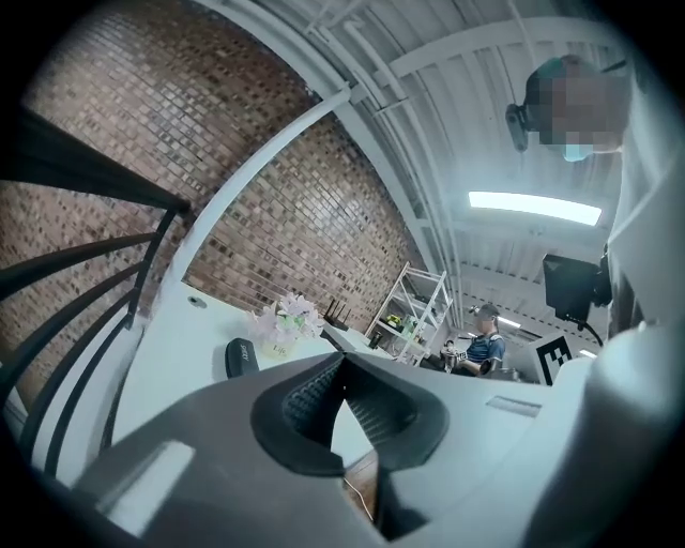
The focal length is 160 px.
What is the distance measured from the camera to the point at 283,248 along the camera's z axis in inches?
48.52

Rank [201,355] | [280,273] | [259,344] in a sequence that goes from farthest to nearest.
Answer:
[280,273] > [259,344] > [201,355]

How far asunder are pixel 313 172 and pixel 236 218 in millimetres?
712

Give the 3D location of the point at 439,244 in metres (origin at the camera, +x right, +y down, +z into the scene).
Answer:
(1.571, -0.445, 2.365)

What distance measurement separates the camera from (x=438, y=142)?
1352 millimetres

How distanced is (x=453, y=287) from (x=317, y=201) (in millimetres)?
3513

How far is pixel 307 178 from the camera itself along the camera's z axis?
1198 mm

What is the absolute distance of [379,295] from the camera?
7.032 feet

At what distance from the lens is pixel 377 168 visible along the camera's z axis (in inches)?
61.88

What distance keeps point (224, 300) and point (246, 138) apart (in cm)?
118.4

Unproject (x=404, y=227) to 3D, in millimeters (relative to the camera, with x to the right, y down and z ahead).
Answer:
(859, -620, 2118)

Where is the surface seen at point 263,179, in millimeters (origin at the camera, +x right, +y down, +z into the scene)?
(-562, -669, 1006)

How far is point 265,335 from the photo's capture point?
400 millimetres

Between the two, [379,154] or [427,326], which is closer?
[379,154]

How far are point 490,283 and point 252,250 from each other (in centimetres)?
378.4

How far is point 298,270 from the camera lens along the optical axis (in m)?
1.354

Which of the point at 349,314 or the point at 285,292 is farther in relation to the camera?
the point at 349,314

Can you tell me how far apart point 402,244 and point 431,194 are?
775mm

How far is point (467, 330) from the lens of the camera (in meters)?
4.179

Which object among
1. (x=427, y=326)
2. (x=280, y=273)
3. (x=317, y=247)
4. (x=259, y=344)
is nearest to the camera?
(x=259, y=344)

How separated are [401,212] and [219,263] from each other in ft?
6.761

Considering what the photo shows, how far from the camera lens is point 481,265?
8.693 ft
